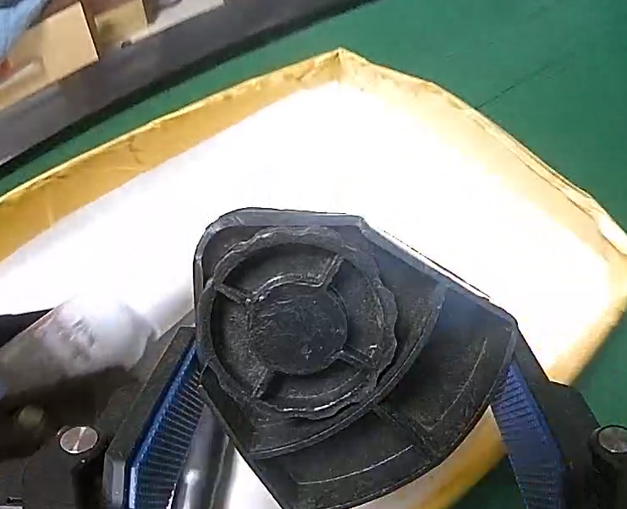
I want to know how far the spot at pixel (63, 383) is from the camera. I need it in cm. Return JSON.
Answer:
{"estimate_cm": 14.5}
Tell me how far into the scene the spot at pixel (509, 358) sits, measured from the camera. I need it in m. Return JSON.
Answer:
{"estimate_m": 0.097}
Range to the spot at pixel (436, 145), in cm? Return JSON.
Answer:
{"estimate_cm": 21.6}
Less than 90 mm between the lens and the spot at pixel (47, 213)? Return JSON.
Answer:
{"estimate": false}
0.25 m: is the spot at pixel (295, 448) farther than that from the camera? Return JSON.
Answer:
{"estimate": false}
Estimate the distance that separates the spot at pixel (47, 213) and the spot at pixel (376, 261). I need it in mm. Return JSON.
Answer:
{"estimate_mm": 164}
